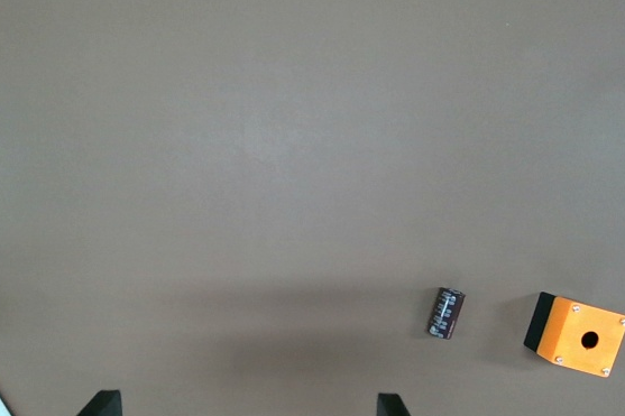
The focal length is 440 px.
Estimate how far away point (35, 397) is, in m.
0.590
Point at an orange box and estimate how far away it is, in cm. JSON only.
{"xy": [575, 334], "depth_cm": 50.6}
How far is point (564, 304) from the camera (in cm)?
51.6
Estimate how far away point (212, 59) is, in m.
0.535
